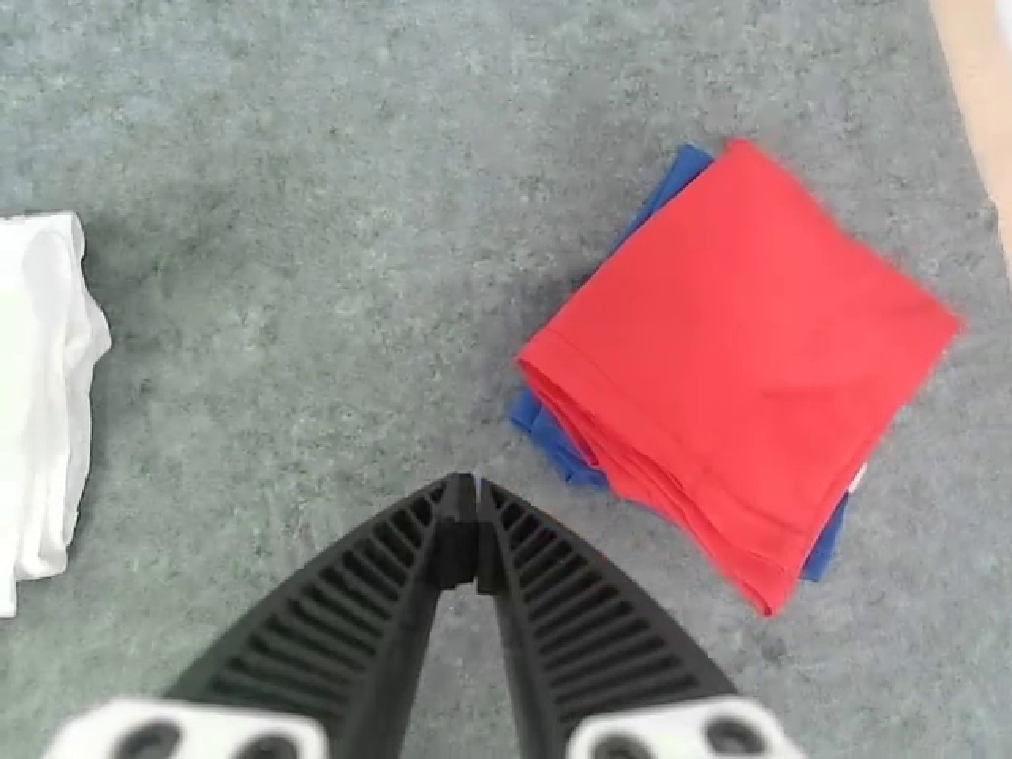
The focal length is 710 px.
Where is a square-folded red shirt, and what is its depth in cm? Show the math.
Location: (729, 367)
Edge pixels: (612, 256), (858, 467)
Span in pixels = √((858 - 612)² + (467 - 256)²) = 324 px
True span ≈ 14.3 cm
Depth = focal length × true span / span in pixels = 710 × 14.3 / 324 = 31.3 cm
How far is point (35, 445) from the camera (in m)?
0.271
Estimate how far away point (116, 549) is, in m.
0.286
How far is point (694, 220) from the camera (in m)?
0.321
